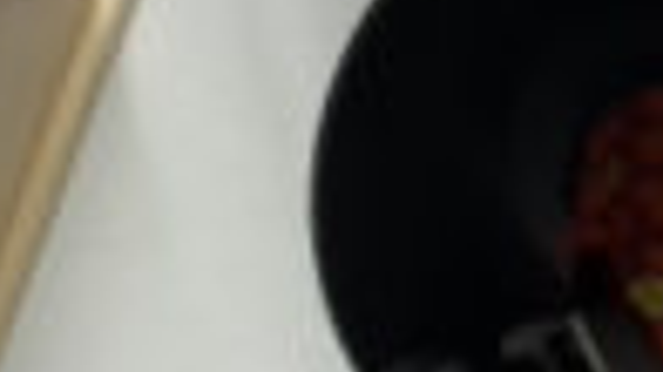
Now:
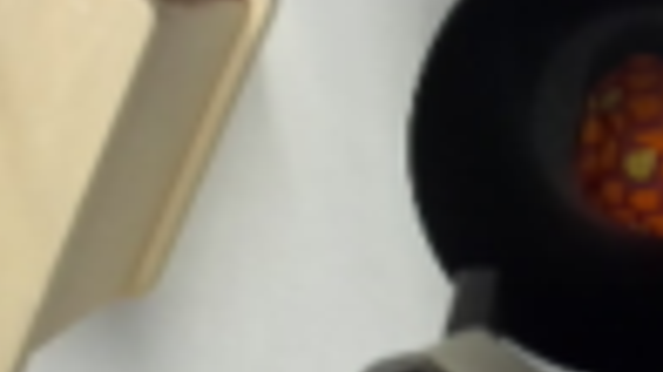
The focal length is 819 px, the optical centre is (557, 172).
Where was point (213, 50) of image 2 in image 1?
[31, 54]
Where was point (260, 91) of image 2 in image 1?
[124, 107]
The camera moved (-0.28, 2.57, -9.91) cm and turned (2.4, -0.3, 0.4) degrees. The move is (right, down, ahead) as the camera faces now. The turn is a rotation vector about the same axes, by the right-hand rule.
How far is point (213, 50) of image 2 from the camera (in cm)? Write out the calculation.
Same point in image 1: (31, 54)
Lens distortion: small
With the camera's turn undone = (31, 54) rotated by (-2.4, 0.3, -0.4) degrees = (39, 93)
Shift in x = 39 − 213 = -174 px
Pixels from centre = 39 − 557 = -518 px
Depth = (focal length × move right − pixels from centre × move ahead) ÷ shift = (819 × (-0.28) − (-518) × (-9.91)) ÷ (-174) = (-229.32 − 5133.38) ÷ (-174) = -5362.7 ÷ (-174) = 30.8 cm
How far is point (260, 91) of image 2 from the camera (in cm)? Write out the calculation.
Same point in image 1: (124, 107)
Lens distortion: small
With the camera's turn undone = (124, 107) rotated by (-2.4, 0.3, -0.4) degrees = (130, 145)
Shift in x = 130 − 260 = -130 px
Pixels from centre = 130 − 557 = -427 px
Depth = (focal length × move right − pixels from centre × move ahead) ÷ shift = (819 × (-0.28) − (-427) × (-9.91)) ÷ (-130) = (-229.32 − 4231.57) ÷ (-130) = -4460.89 ÷ (-130) = 34.3 cm
